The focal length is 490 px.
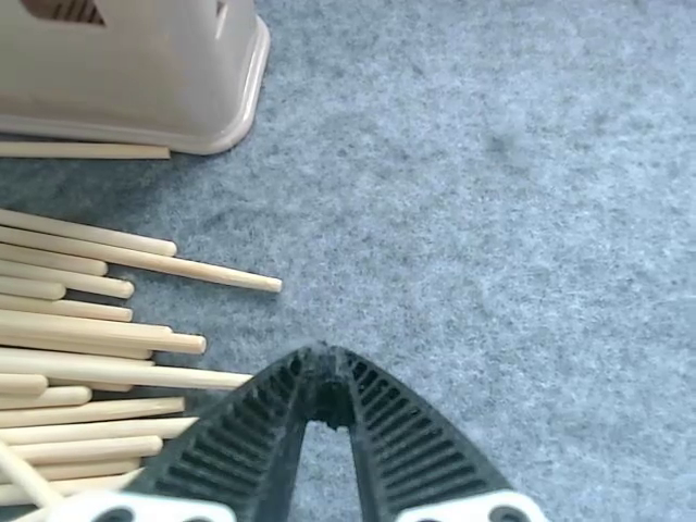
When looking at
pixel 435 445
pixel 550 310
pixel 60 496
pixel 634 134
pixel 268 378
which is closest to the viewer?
pixel 435 445

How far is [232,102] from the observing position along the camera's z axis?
178 mm

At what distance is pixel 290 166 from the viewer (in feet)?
0.609

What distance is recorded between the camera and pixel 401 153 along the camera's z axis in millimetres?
189

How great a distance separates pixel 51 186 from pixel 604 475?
0.211 meters

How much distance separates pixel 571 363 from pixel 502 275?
36mm

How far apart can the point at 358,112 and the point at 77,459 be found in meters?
0.152

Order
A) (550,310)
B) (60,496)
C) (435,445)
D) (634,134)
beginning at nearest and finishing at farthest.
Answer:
(435,445)
(60,496)
(550,310)
(634,134)

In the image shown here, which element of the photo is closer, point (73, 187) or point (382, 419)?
point (382, 419)

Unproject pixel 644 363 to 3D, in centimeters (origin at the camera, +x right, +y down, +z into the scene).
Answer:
(9.4, 3.4, 16.3)

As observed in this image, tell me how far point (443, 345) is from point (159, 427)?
3.59 inches

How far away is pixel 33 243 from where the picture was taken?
0.167 meters

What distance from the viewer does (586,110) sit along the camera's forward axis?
20.1cm

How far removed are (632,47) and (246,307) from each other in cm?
19.7

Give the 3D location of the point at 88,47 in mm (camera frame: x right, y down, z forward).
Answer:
(-79, -62, 143)

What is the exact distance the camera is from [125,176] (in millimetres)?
181

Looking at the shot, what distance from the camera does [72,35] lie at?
13.9 cm

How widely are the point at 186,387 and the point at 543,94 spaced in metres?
0.176

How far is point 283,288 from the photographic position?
16.8cm

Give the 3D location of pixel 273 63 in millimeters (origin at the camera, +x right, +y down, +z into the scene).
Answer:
(-36, -82, 204)

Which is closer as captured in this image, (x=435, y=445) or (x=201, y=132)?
(x=435, y=445)

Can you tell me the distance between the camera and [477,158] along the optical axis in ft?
0.623

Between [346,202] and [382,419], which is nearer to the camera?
[382,419]
